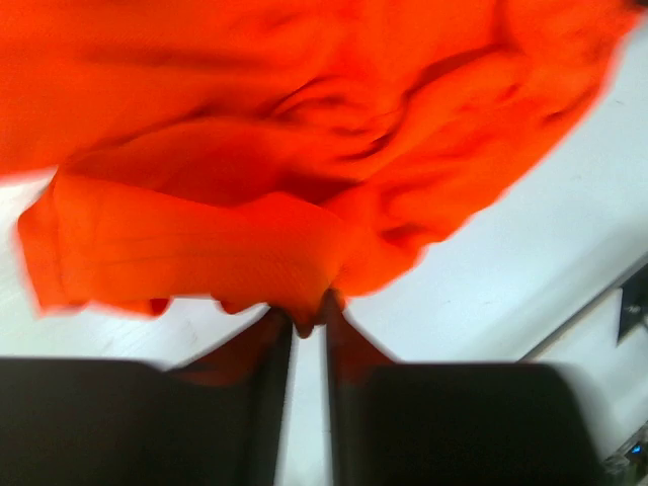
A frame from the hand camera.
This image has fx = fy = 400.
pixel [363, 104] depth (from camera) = 22.2 cm
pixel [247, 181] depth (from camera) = 21.4 cm
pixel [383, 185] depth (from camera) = 25.7 cm
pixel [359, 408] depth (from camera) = 4.2 cm
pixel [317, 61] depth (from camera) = 20.8 cm
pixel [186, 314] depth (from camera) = 25.2 cm
